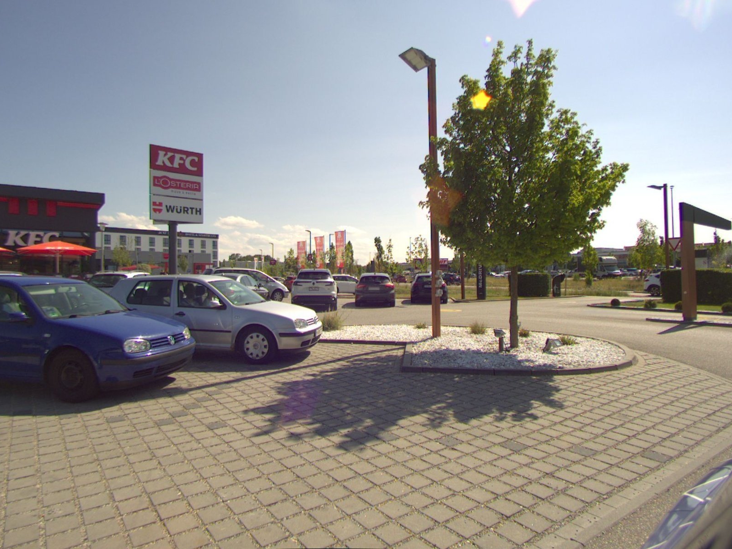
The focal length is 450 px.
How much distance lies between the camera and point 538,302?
72.2 ft

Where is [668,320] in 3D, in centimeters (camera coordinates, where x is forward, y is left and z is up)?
(1368, -862, -128)

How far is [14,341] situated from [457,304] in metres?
17.4

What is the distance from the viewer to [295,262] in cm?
6655

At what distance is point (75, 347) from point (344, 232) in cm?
4631

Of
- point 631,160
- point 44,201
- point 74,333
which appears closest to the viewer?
point 74,333

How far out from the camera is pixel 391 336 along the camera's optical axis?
9.91 metres

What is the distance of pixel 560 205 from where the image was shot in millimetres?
7702

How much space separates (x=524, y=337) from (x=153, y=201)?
64028mm

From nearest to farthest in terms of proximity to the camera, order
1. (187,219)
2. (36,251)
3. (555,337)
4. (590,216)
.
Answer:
(590,216), (555,337), (36,251), (187,219)

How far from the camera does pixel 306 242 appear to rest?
212 feet

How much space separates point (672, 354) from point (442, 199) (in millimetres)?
4844

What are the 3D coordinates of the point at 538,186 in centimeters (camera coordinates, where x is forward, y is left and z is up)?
(742, -272, 135)

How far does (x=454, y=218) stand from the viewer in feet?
26.4

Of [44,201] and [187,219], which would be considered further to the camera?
[187,219]

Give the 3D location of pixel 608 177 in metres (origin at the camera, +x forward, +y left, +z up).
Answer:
(7.88, -4.03, 1.56)

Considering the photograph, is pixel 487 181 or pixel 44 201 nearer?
pixel 487 181

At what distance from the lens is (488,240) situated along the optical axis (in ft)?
25.9

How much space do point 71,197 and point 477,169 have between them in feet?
97.7

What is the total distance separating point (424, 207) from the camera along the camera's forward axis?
8322 mm

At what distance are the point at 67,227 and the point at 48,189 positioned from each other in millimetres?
2850

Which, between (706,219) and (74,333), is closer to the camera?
(74,333)

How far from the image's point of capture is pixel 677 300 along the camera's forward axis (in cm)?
2204
